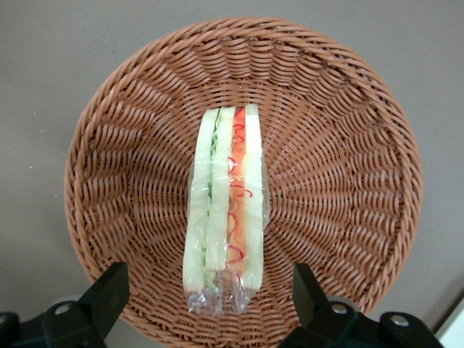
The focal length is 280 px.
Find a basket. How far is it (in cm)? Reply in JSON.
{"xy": [341, 148], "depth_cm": 26.3}
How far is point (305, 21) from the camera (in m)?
0.26
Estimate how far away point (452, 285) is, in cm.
30.6
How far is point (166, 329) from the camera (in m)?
0.26
